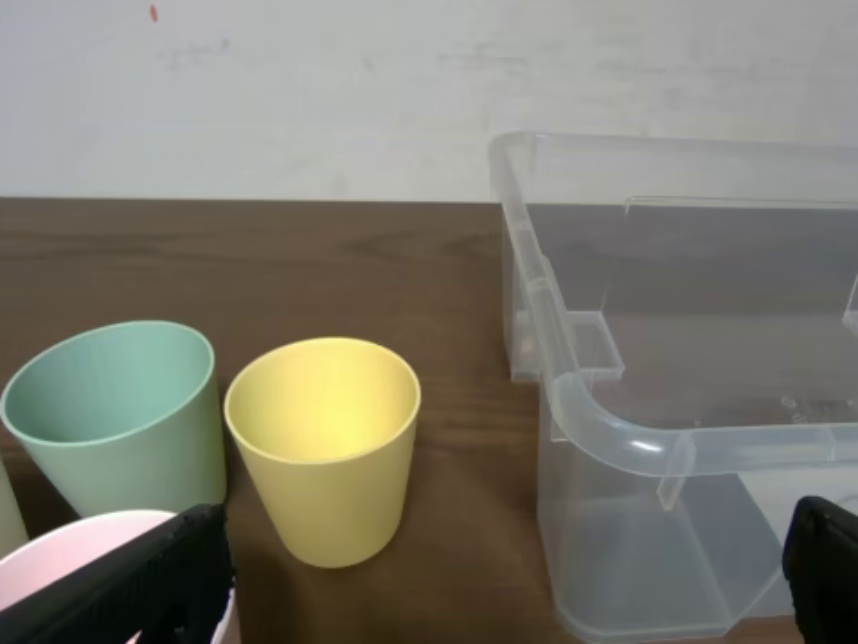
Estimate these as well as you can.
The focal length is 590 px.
- With a horizontal ruler's zero at the left edge of the photo, which has the larger reading, the grey-green cup at [110, 405] or the yellow cup at [322, 402]?
= the yellow cup
- In this photo, which way should my eyes move to go from the grey-green cup at [110, 405] to the yellow cup at [322, 402], left or right?
= right
- Would the centre of the photo get closer to the container at [786, 304] if the container at [786, 304] were nudged slightly leftward?
= yes
- If you swept your gaze across the photo from one side edge to the other, which edge, left or right, should you start from to reach the container at [786, 304] as late as possible?
= left
